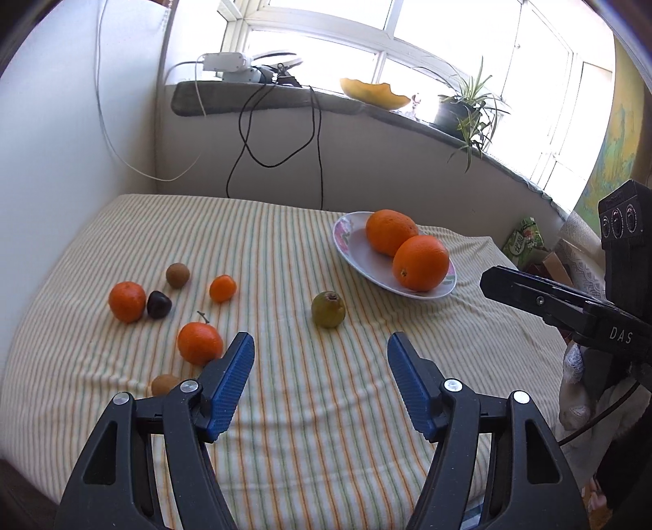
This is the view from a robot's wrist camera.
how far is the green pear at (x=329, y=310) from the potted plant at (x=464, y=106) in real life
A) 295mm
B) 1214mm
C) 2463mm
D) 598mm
D
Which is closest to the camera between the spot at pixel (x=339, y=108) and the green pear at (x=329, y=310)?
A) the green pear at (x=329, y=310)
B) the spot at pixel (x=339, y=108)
A
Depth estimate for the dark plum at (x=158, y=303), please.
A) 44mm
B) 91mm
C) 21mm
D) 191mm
D
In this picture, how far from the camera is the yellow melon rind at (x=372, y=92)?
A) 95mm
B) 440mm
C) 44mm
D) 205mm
B
